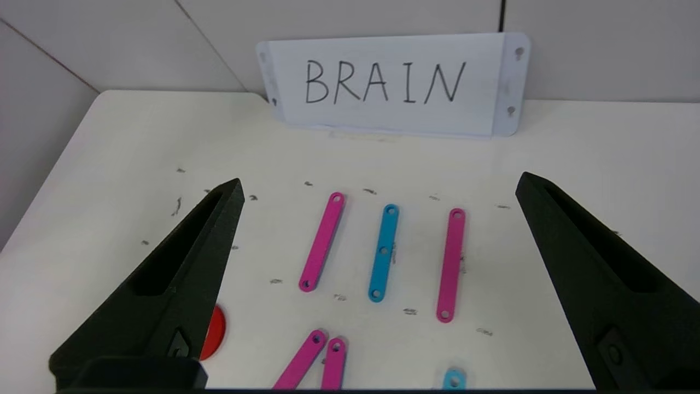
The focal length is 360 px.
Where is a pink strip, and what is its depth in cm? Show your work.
Pixel: (309, 278)
Edges: (304, 291), (340, 193)
Size in pixels = sqrt((340 - 304)**2 + (291 - 193)**2) = 104 px
True size ~ 13.1 cm
Depth = focal length * true size / size in pixels = 360 * 13.1 / 104 = 45.3 cm
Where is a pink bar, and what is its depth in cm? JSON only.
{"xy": [299, 364], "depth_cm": 38.7}
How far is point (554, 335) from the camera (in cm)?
34.0
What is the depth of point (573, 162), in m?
0.403
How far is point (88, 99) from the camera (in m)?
0.748
